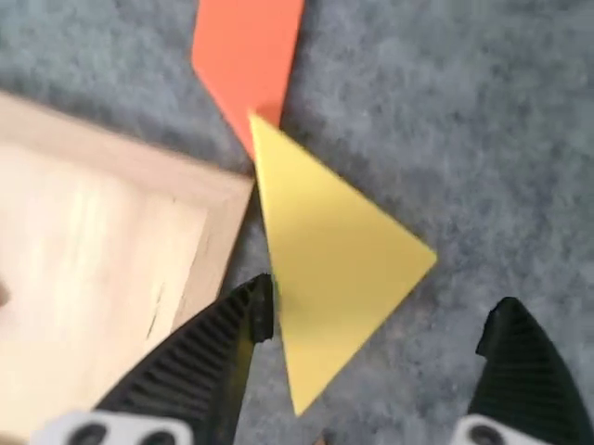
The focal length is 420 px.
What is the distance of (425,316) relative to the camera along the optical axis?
140 millimetres

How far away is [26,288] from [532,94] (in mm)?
168

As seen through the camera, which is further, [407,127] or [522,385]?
[407,127]

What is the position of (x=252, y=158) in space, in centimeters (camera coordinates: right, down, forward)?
(-1.6, -1.9, 12.5)

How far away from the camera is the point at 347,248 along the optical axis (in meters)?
0.12

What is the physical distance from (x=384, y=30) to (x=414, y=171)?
4.2 cm

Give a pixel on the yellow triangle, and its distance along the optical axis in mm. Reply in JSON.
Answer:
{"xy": [325, 279], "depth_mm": 122}

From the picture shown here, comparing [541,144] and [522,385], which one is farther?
[541,144]

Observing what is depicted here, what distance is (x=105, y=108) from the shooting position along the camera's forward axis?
12.3cm

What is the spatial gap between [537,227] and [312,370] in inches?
3.35

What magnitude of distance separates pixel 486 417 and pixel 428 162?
0.245 feet

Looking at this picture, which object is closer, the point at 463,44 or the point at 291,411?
the point at 463,44

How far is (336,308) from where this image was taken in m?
0.12

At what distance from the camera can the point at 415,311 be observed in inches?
5.50

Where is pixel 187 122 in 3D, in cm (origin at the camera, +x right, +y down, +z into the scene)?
(-3.5, -3.0, 12.5)

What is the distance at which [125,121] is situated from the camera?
0.12 m

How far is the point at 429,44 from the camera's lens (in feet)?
0.40

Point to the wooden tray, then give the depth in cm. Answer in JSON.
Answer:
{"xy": [122, 149], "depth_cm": 12.0}

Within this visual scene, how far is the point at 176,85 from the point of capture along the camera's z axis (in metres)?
0.12
